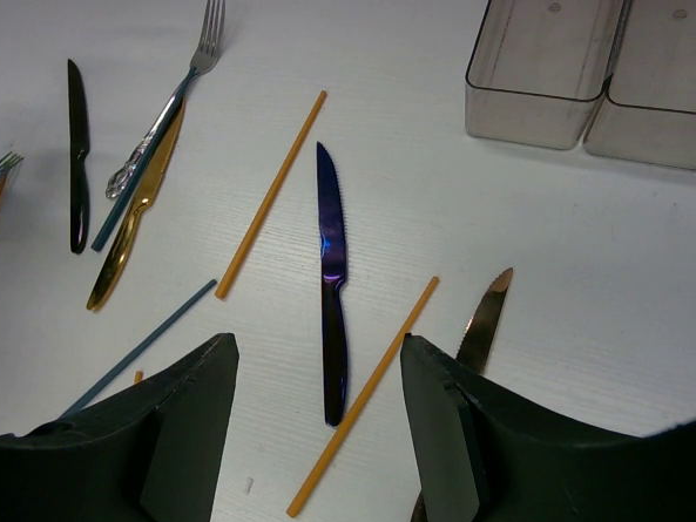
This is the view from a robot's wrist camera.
To hold on to the black knife at (x=79, y=110) with a single half-width crop, which side should I cut away, right or left?
=> Right.
If the image were rotated a full 360 degrees, which side would the gold knife at (x=154, y=173) be on, right or left?
=> Left.
Sharing only one half of the picture, right or left, which half would mostly show the gold knife at (x=154, y=173)?
=> Left.
